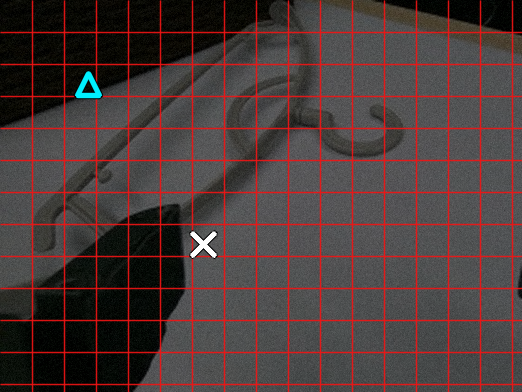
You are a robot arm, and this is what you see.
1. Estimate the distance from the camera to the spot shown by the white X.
244 mm
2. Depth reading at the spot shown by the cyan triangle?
401 mm
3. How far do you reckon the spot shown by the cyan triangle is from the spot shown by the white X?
242 mm
